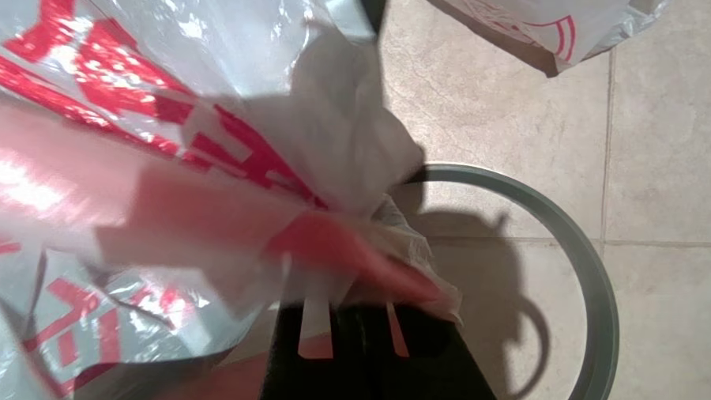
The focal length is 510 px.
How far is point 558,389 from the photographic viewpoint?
1.285 ft

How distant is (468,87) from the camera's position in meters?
0.378

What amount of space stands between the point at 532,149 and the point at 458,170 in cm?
5.3

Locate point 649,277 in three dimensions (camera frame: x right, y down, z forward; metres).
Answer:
(0.210, 0.056, 0.384)

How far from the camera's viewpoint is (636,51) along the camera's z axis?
37.1 cm

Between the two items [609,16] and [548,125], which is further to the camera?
[548,125]

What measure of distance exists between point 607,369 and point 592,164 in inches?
5.92

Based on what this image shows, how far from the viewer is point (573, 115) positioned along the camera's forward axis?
1.234ft

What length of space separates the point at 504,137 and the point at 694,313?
187 mm

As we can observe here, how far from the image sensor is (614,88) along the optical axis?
374mm

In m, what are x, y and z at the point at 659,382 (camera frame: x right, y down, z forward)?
(0.222, 0.135, 0.390)

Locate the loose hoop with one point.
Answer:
(595, 313)

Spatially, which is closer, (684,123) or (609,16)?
(609,16)

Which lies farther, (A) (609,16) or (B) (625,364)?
(B) (625,364)

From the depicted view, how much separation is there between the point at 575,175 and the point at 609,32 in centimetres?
10.2

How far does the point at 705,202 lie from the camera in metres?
0.378

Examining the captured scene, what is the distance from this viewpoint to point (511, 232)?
384 mm

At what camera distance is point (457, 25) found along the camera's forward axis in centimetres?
37.5
